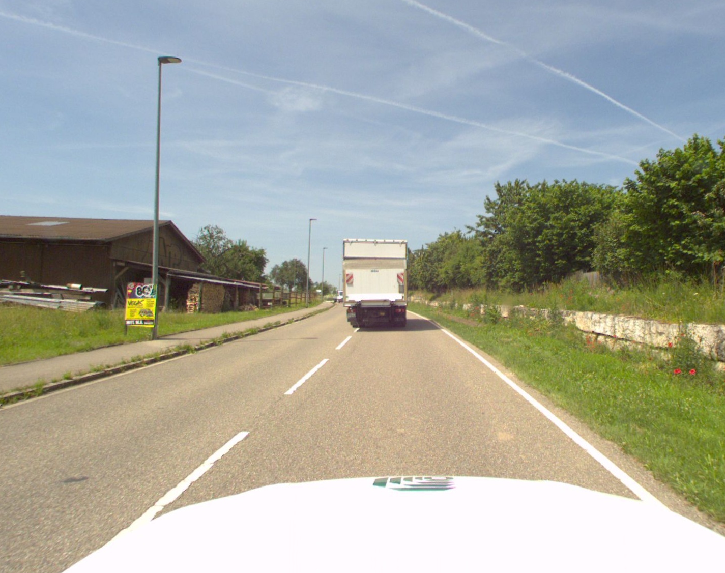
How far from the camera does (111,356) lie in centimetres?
1122

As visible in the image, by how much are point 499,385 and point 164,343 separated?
995 cm

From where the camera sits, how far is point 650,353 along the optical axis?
9144 millimetres

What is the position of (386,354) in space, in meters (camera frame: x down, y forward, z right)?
(1.64, 12.01, 0.64)

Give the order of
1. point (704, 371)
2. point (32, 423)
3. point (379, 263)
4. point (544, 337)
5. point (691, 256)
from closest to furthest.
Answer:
point (32, 423)
point (704, 371)
point (691, 256)
point (544, 337)
point (379, 263)

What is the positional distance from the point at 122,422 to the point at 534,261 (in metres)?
20.5

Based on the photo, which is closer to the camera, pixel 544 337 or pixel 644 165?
pixel 644 165

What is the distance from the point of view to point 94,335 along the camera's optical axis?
14820 mm

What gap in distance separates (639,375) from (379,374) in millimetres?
4493

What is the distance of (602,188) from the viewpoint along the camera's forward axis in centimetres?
2373

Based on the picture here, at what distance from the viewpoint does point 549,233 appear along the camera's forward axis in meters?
21.0

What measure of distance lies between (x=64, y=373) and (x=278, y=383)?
371 centimetres

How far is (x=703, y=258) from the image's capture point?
1059 centimetres

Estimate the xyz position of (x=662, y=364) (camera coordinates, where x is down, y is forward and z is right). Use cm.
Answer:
(143, 866, 559)

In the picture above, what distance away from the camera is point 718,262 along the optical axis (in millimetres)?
10944

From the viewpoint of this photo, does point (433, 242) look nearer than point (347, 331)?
No

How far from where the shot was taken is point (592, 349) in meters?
11.4

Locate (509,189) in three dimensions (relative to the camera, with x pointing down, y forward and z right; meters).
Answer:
(-6.55, 32.84, 10.15)

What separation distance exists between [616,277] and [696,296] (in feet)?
22.8

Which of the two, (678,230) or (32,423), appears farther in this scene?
(678,230)

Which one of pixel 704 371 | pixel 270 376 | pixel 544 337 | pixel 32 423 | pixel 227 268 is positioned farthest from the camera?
pixel 227 268

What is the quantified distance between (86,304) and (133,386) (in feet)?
48.4

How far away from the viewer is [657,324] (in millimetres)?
9452
